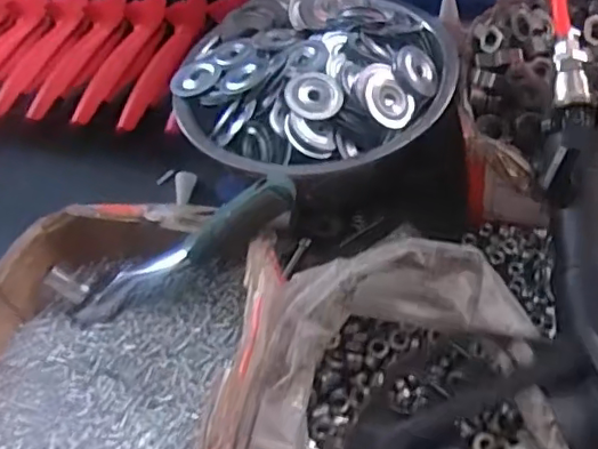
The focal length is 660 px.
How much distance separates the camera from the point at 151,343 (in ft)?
1.256

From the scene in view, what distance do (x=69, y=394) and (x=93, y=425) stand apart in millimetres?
23

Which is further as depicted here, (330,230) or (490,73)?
(330,230)

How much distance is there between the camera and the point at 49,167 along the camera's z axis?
55.2 centimetres

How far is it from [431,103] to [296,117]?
0.278 ft

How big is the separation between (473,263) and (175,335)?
17.1cm

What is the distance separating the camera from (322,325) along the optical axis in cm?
30.9

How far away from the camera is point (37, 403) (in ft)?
1.188

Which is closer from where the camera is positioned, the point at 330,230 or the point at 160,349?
the point at 160,349

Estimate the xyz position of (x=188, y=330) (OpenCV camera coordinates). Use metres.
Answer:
(-0.060, 0.058, 0.382)

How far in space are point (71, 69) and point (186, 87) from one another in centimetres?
16.1

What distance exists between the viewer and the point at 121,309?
39.2 centimetres

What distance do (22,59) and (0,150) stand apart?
0.078m

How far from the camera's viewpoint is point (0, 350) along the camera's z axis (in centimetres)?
37.6

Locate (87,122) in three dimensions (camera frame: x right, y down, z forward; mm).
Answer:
(-162, -80, 523)

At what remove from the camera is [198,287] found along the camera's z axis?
0.393 metres

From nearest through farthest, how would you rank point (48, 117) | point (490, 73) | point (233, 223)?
point (233, 223) < point (490, 73) < point (48, 117)

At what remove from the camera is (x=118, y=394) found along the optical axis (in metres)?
0.371

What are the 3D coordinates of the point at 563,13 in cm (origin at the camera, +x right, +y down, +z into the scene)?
(15.9, -12.7, 37.4)

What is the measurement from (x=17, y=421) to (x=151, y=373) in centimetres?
6.7

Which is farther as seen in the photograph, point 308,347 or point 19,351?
point 19,351

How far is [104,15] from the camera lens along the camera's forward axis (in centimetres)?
57.0

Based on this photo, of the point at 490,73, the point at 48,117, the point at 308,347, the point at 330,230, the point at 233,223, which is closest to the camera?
the point at 308,347
